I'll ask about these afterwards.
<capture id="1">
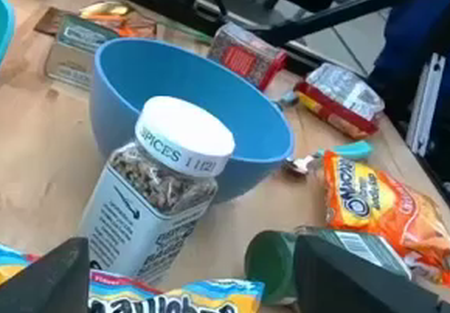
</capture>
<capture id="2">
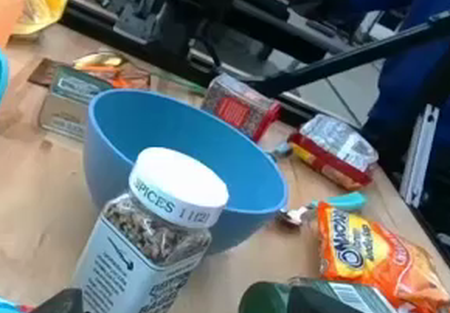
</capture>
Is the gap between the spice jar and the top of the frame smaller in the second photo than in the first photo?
no
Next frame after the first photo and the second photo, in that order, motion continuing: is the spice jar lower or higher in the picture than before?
lower
